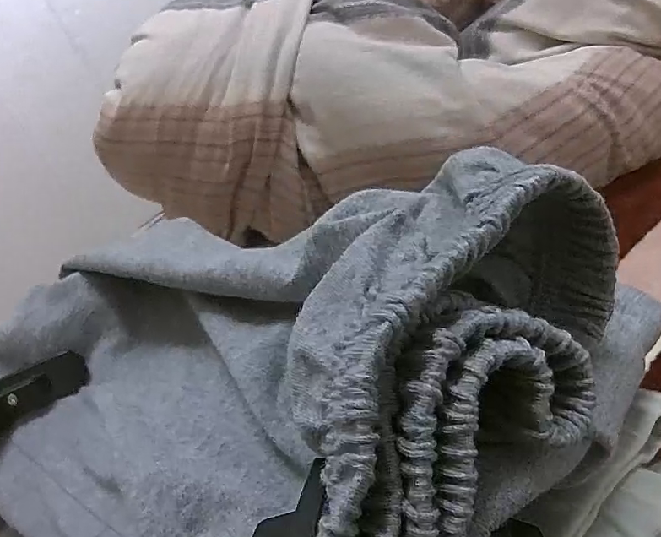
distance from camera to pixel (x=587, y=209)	4.1 in
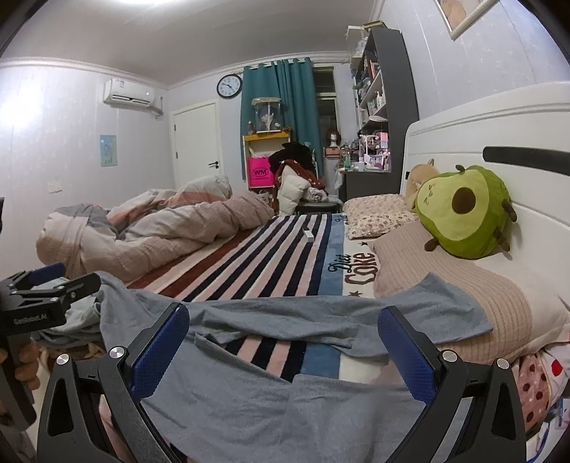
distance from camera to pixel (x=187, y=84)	117.6 in
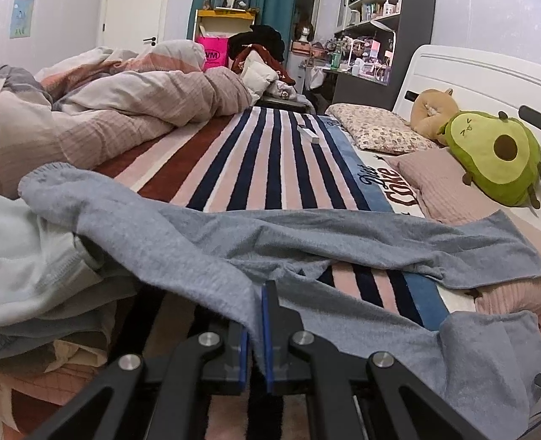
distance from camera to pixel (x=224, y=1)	79.2 in
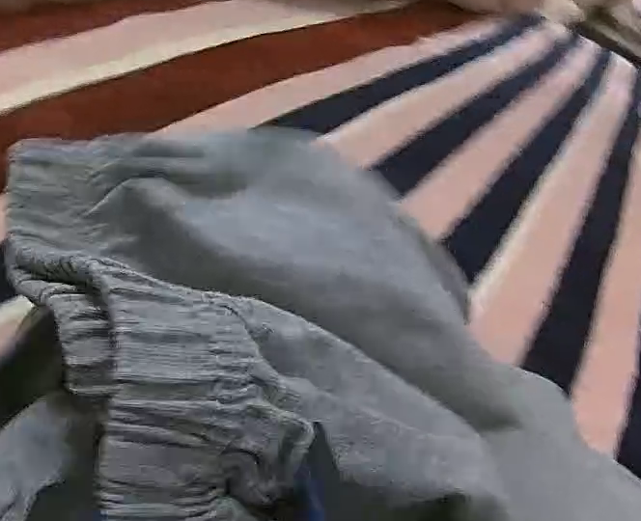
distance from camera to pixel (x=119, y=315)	4.6 in
